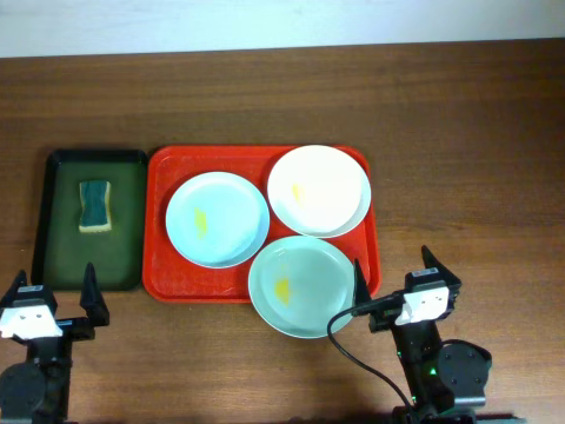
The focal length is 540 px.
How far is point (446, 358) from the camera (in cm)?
60.3
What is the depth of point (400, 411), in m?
0.709
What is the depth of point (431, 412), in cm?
63.1
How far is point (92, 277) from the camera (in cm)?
76.0
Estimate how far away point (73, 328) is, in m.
0.696
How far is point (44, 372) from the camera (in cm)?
60.3
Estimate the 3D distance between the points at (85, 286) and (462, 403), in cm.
47.6
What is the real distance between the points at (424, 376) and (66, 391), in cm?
44.0
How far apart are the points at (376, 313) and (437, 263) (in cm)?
11.6
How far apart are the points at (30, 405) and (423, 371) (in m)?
0.455
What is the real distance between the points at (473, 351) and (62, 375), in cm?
49.3
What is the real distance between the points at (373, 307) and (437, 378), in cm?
12.8
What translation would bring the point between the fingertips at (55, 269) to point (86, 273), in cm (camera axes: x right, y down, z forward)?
5.0, 0.4, -2.7
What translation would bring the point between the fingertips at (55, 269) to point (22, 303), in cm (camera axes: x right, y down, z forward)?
-4.6, 4.8, -0.4
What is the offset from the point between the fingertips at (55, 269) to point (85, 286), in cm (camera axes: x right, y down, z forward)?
5.3, 1.9, -4.6
